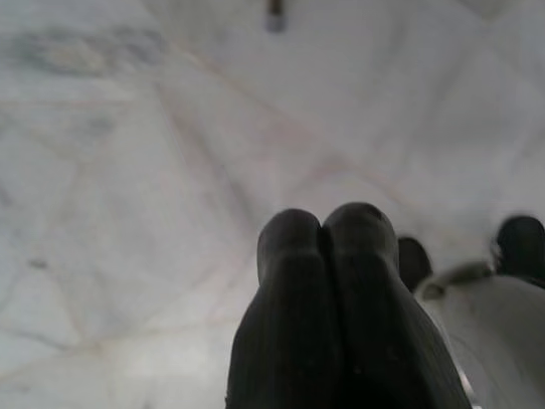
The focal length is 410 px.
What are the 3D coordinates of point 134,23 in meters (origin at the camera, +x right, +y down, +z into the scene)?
(-0.216, -0.284, 0.660)

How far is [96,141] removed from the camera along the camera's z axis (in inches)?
26.19

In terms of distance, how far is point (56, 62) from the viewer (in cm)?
68.4

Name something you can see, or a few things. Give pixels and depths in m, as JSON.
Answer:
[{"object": "pale marble floor", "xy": [118, 174], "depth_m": 0.660}]

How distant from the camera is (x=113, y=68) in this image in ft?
2.172

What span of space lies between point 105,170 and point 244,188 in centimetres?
22.6

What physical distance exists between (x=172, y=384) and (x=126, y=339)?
104 mm

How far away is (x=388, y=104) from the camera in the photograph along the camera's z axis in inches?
23.59

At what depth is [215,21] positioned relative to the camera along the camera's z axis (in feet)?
2.089

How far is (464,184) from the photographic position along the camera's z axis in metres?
0.587

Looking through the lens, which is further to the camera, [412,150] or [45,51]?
[45,51]

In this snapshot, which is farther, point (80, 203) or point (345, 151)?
point (80, 203)

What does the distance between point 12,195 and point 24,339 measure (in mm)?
238

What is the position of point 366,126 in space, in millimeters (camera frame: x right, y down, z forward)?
(139, -116, 604)

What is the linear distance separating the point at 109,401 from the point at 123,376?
0.051 m

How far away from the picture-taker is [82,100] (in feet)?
2.197

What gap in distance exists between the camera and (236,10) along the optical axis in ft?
2.074
